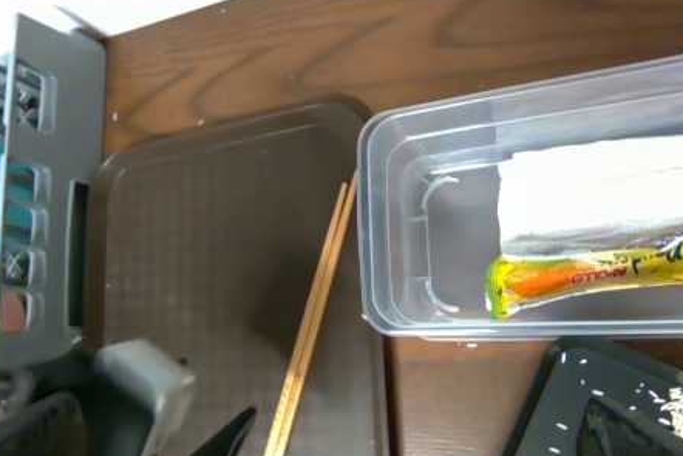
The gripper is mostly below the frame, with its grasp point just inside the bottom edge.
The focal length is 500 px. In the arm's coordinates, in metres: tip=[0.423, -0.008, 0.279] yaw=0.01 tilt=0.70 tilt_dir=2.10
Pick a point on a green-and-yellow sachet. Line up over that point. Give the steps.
Green-and-yellow sachet: pixel (608, 269)
Going straight down, the gripper lands at: (482, 369)
Gap right in the image ≈ 0.081 m
Gap up in the image ≈ 0.063 m
Image right, in the arm's axes = (cos(yaw), sin(yaw)) = (cos(0.01), sin(0.01)) = (1.000, 0.010)
Image up, in the arm's axes = (-sin(yaw), cos(yaw)) = (-0.010, 1.000)
Move = gap right × image right + gap up × image up = 0.081 × (1.000, 0.010) + 0.063 × (-0.010, 1.000) = (0.080, 0.064) m
Target = tip + move = (0.423, -0.008) + (0.080, 0.064) = (0.503, 0.056) m
Length of the move = √(0.080² + 0.064²) = 0.102 m
Lined up already (within 0.02 m)? 0.102 ≥ 0.02, so no
